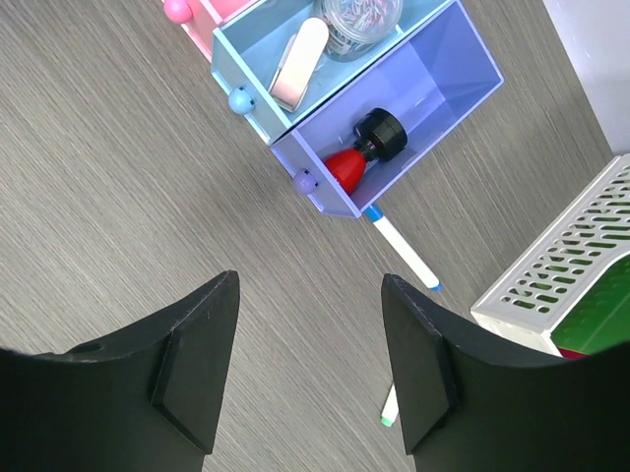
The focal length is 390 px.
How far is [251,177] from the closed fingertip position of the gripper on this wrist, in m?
0.19

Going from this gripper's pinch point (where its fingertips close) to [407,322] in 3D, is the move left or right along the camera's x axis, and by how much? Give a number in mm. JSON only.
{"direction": "right", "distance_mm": 29}

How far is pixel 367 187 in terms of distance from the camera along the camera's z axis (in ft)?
0.99

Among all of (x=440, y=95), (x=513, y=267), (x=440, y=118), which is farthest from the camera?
(x=513, y=267)

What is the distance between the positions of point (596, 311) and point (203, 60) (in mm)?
390

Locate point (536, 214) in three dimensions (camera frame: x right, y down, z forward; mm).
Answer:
(234, -22, 406)

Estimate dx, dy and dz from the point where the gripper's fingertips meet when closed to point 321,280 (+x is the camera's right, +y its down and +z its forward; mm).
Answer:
(7, 22, 192)

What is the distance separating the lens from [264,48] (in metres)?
0.31

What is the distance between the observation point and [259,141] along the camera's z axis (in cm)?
31.9

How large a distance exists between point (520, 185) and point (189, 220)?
328 mm

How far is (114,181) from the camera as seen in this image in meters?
0.29

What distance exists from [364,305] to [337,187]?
0.14 metres

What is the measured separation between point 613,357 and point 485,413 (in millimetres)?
27

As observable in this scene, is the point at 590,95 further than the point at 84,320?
Yes

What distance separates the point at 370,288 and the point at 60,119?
282mm

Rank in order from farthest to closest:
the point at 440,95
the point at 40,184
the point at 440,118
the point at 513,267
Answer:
the point at 513,267, the point at 440,95, the point at 440,118, the point at 40,184

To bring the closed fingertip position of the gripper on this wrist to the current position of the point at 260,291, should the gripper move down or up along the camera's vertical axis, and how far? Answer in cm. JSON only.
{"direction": "down", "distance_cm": 2.9}

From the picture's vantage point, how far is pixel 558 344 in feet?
1.03

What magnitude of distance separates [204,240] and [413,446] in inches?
9.66

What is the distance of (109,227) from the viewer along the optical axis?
0.29m

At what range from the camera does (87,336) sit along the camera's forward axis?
0.951 feet

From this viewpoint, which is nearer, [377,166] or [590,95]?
[377,166]

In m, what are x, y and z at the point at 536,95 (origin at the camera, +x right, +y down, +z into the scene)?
(0.230, -0.146, 0.398)

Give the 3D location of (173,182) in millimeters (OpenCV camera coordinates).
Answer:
(-112, -42, 302)

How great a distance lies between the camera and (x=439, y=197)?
14.59 inches

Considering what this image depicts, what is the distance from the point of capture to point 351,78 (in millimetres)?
265

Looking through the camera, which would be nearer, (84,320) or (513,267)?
(84,320)
